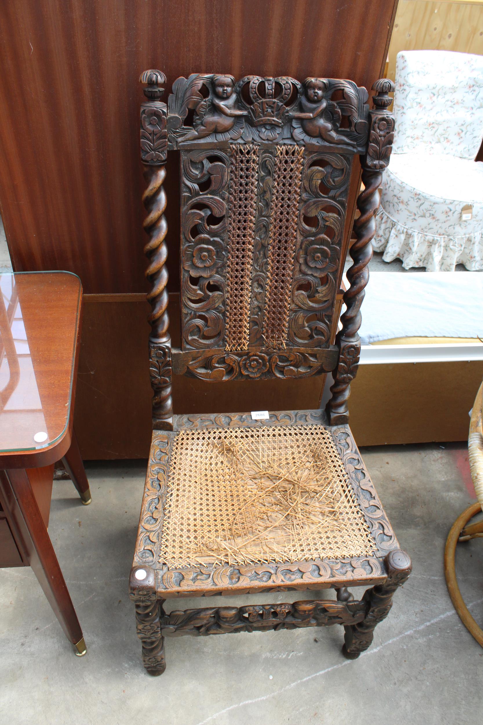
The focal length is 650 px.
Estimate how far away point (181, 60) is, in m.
1.297
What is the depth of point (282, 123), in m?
1.282
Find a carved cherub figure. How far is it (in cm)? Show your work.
Pixel: (217, 109)
Edges: (202, 138), (234, 78)
Size in pixels = sqrt((234 - 202)**2 + (138 - 78)**2) = 68 px
True size ~ 13.0 cm
Depth = focal length * true size / size in pixels = 650 * 13.0 / 68 = 124.3 cm
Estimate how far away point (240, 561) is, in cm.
125.1
